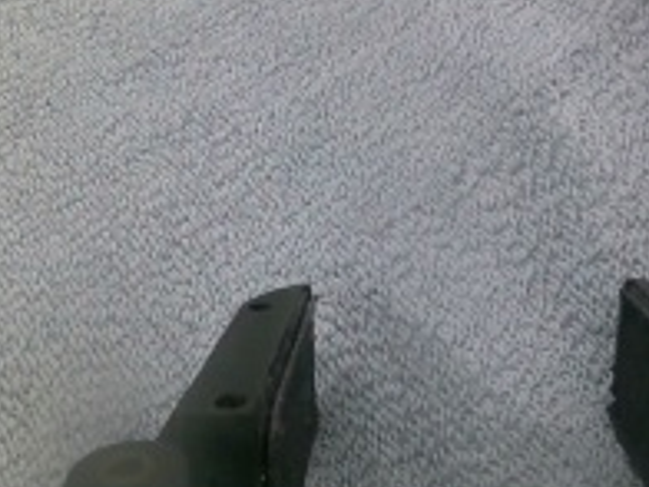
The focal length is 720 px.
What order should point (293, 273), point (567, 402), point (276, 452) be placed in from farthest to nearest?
1. point (293, 273)
2. point (567, 402)
3. point (276, 452)

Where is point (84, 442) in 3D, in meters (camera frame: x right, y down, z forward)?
(-0.044, 0.037, 0.136)

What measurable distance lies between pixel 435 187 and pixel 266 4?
0.08 metres

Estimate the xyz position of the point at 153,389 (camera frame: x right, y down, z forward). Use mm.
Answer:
(-32, 28, 139)

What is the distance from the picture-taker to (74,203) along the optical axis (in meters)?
0.18

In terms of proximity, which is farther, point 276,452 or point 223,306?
point 223,306

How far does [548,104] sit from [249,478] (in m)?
0.12

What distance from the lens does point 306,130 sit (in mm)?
174

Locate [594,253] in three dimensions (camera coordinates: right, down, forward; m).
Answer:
(0.053, 0.002, 0.137)

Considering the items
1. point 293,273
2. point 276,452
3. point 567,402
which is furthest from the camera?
point 293,273

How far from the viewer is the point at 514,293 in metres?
0.14

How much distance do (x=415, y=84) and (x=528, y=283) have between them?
0.195 ft

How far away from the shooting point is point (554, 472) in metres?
0.11

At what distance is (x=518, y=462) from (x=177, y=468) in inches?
2.86

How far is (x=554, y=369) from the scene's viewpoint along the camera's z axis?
4.65 inches

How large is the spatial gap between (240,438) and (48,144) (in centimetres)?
14.6

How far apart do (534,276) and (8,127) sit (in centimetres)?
14.5

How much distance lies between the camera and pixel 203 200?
0.563 ft

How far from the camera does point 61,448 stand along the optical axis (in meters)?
0.14

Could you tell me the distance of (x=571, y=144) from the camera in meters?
0.15

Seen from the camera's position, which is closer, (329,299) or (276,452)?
(276,452)

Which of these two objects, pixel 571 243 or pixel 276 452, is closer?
pixel 276 452

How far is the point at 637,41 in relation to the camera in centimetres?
16.0
